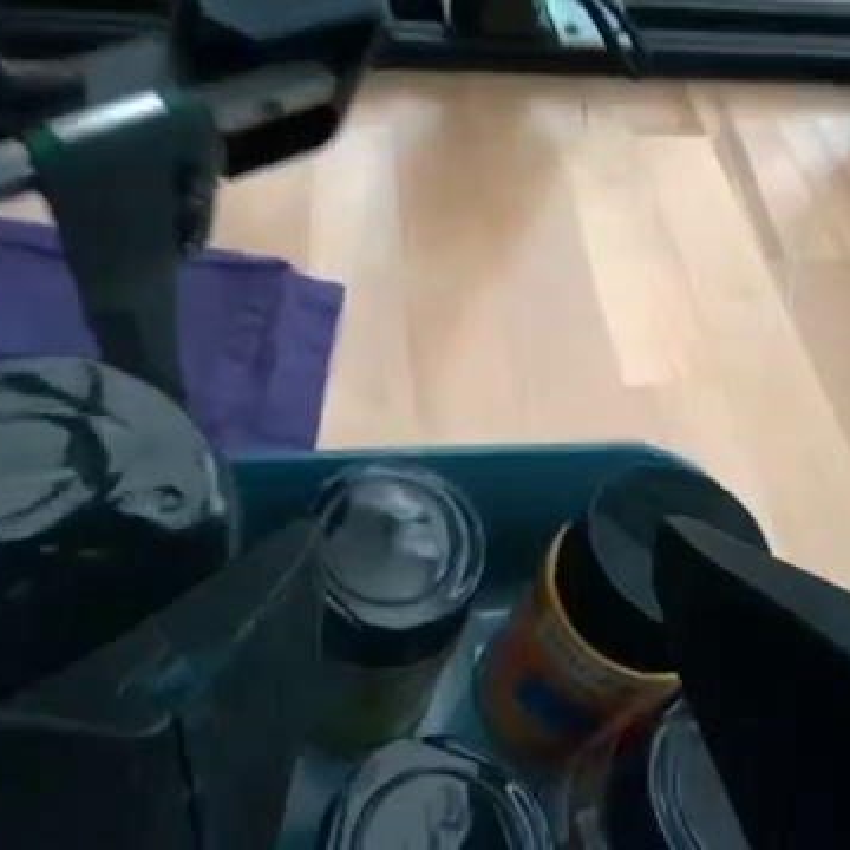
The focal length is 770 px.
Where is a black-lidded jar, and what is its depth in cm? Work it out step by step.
Pixel: (430, 794)
Edges: (341, 793), (532, 793)
Apparent size = 532 − 341 = 191 px
Physical size ≈ 3.6 cm
Depth = focal length × physical size ÷ apparent size = 770 × 3.6 ÷ 191 = 14.5 cm
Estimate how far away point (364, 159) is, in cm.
42.6
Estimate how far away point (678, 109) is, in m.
0.477
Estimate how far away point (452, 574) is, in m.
0.168
